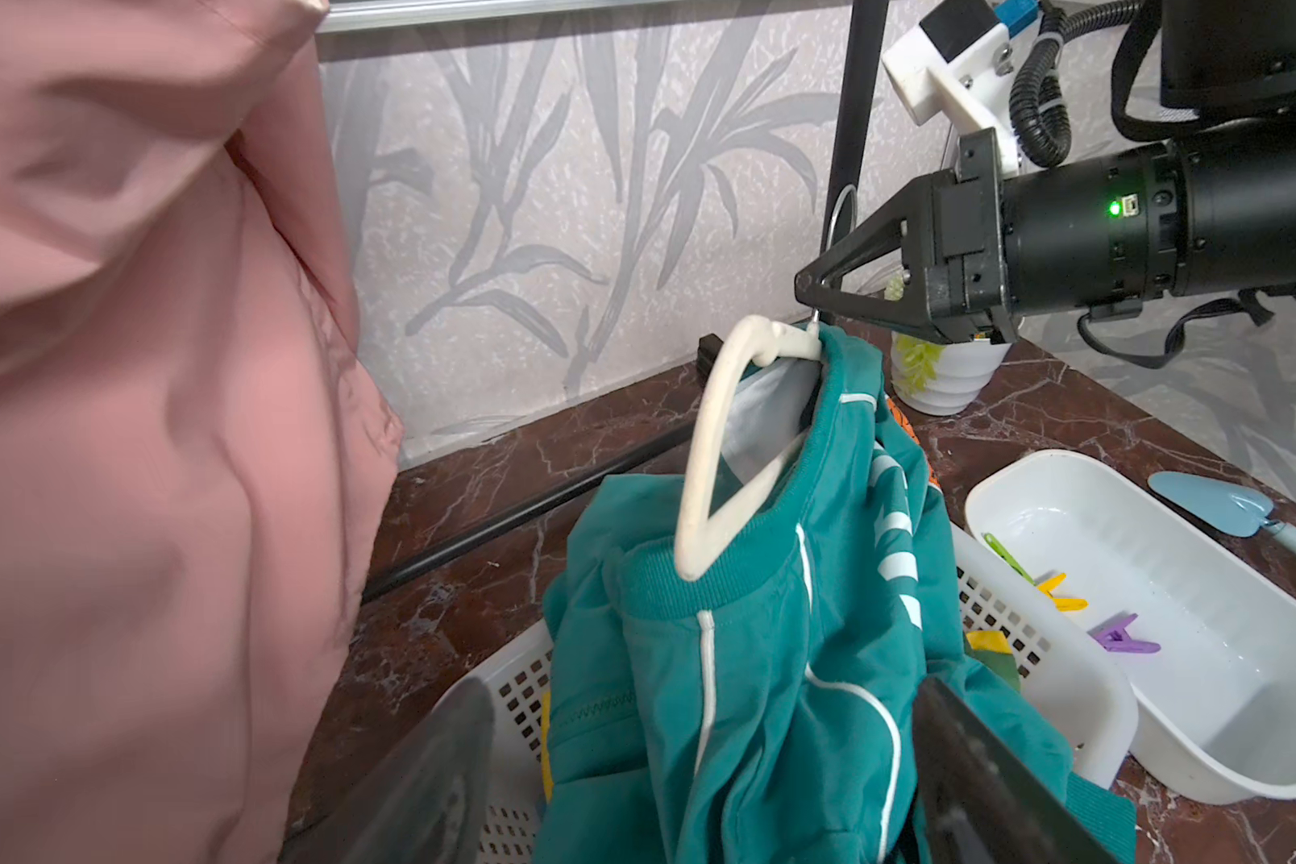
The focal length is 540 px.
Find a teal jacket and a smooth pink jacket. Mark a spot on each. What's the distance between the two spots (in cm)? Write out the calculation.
Teal jacket: pixel (734, 685), depth ≈ 19.7 cm
Smooth pink jacket: pixel (170, 427), depth ≈ 26.7 cm
Gap in the image plane ≈ 28.7 cm
Depth gap = 26.7 - 19.7 = 7.0 cm
Total distance = √(gap in the image plane² + depth gap²) = √(28.7² + 7.0²) = 29.5 cm
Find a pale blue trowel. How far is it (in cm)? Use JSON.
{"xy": [1234, 508], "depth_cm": 50.7}
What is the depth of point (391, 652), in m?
0.439
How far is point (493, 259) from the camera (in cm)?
55.0
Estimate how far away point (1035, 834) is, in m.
0.062
